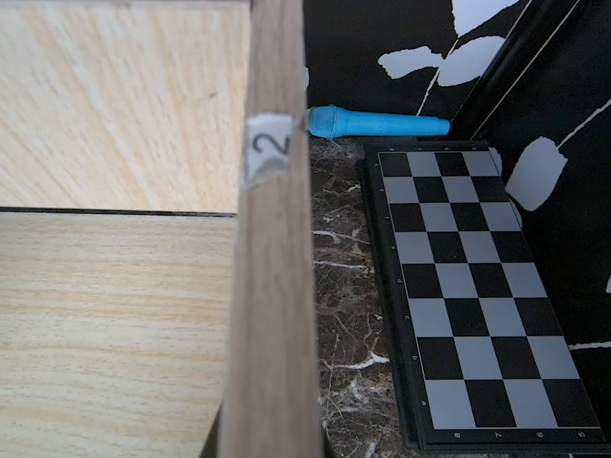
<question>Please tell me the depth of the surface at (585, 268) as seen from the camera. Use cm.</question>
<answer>About 40.0 cm.</answer>
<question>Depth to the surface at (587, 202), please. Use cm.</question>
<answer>39.5 cm from the camera.</answer>
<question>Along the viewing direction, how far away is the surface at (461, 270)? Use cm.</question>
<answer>It's 40.8 cm away.</answer>
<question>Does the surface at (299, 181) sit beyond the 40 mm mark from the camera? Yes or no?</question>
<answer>yes</answer>
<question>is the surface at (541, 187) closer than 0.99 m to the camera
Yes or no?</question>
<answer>yes</answer>
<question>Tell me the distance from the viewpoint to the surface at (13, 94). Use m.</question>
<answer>0.083 m.</answer>
